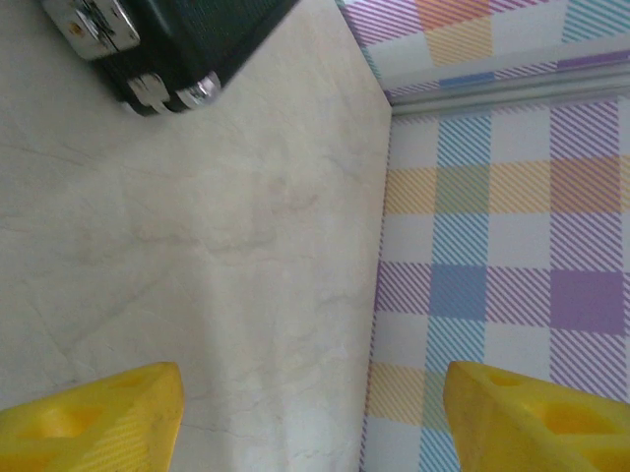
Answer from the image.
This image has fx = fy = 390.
**Taking the silver latch near (96, 27) as the fixed target, in which direction, right or left, must the black case near (191, 44) travel within the frame?**
Left.

**Approaching the black case near (191, 44): gripper down or up in the image?**
Up.

